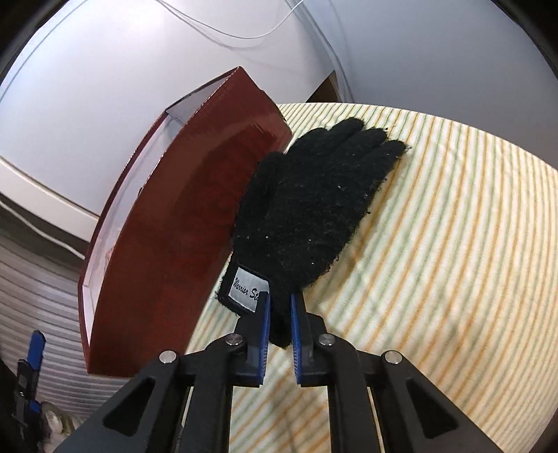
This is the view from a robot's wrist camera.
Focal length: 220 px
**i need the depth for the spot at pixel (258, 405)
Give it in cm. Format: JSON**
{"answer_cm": 12.9}

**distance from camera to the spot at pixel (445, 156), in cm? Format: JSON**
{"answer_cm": 12.1}

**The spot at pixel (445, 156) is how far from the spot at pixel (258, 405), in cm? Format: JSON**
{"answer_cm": 24.3}

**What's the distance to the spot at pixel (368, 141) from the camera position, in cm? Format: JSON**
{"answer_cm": 14.5}

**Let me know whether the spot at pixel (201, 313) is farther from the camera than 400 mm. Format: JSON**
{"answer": false}

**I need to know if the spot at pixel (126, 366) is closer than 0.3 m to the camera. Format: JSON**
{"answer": true}

